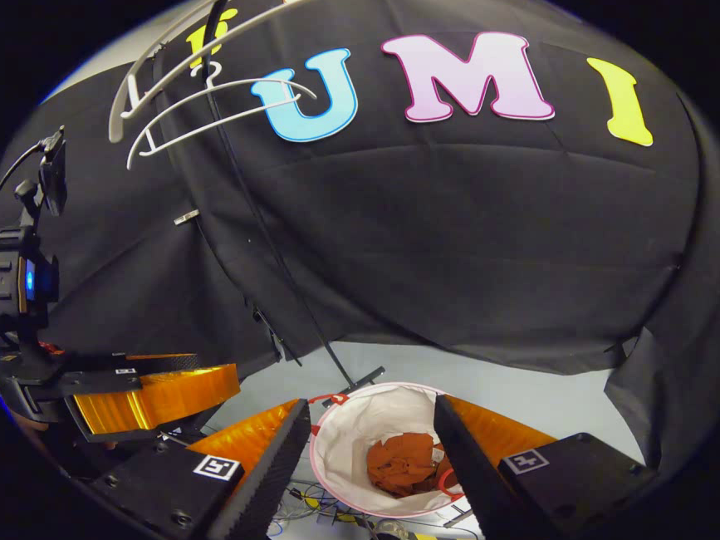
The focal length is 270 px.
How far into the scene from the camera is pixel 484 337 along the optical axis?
3.279 feet

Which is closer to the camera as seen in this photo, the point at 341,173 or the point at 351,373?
the point at 341,173

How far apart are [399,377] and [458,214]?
933 mm

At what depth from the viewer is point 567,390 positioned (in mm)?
779

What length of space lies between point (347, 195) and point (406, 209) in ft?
0.570

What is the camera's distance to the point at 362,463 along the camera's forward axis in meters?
0.631

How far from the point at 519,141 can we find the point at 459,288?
22.31 inches

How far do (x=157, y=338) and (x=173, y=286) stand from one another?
0.317 m

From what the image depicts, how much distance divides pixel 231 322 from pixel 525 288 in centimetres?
126.4

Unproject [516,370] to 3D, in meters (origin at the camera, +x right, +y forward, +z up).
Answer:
(0.738, 1.004, -0.524)

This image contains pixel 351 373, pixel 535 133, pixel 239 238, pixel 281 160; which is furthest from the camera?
pixel 351 373

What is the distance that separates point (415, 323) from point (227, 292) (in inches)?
33.99

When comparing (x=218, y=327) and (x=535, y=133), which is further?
(x=218, y=327)

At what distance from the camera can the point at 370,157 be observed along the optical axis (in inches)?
24.52

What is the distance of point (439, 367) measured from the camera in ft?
3.848

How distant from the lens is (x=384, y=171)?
2.099 feet

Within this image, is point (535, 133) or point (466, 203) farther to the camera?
point (466, 203)

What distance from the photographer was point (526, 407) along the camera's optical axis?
0.810 m

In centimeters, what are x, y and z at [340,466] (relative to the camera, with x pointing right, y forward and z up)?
(-5.8, 51.8, -58.7)

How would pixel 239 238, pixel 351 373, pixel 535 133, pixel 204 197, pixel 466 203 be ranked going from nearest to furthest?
pixel 535 133 < pixel 466 203 < pixel 204 197 < pixel 239 238 < pixel 351 373

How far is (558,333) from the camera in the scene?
81.0 centimetres

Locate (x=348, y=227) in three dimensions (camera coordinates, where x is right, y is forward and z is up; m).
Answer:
(-0.036, 0.821, 0.152)

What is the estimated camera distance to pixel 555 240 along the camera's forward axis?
57.4 cm
